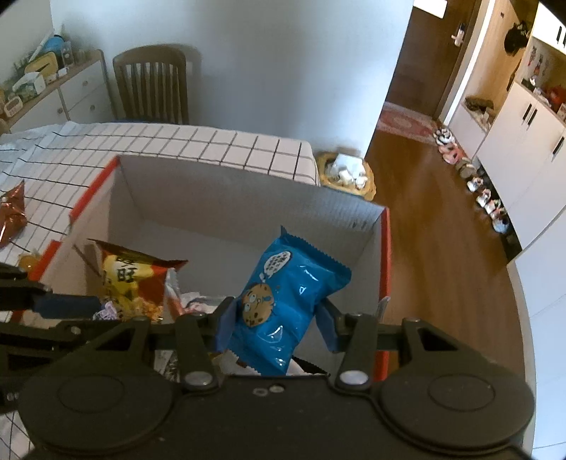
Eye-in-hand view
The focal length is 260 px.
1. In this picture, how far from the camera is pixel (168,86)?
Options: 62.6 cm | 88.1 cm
88.1 cm
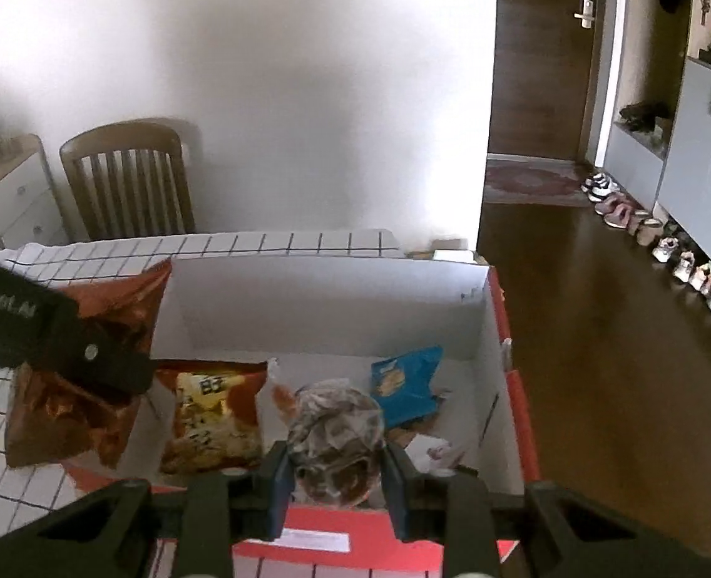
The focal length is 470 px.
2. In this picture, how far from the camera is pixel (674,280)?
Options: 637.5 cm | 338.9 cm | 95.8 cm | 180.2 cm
180.2 cm
